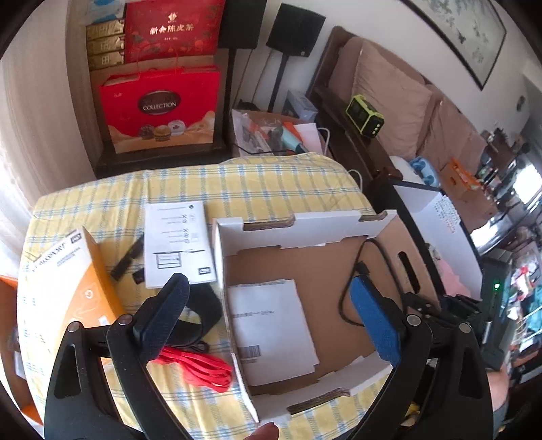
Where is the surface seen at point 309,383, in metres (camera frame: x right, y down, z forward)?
(0.042, 0.171, 0.165)

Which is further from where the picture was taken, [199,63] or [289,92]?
[289,92]

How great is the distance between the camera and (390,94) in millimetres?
713

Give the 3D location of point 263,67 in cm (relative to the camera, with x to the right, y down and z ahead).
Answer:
(-2.8, -69.4, 78.2)

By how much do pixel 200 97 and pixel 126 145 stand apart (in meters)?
0.269

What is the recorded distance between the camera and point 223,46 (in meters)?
0.495

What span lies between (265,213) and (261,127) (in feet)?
1.610

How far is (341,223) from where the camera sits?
0.243 m

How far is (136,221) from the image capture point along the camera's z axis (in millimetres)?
227

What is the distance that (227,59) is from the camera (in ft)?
2.008

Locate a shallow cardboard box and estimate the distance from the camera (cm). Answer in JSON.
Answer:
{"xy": [304, 223], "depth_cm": 22.0}

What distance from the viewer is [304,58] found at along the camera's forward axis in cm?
79.2

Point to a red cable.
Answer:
(199,367)

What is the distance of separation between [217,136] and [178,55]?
0.307 meters

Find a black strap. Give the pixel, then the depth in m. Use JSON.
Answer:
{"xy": [202, 313], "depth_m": 0.178}

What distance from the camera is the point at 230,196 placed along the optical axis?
0.942ft

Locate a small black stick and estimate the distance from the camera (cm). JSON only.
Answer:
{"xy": [126, 259], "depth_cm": 19.6}

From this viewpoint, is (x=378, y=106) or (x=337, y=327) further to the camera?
(x=378, y=106)

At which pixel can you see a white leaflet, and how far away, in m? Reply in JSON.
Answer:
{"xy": [178, 244], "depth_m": 0.213}

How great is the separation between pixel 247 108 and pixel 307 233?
0.800 meters

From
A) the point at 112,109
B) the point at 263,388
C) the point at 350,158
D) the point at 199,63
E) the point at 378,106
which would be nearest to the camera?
the point at 263,388

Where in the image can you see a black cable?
[362, 268]

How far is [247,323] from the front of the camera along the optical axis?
183mm
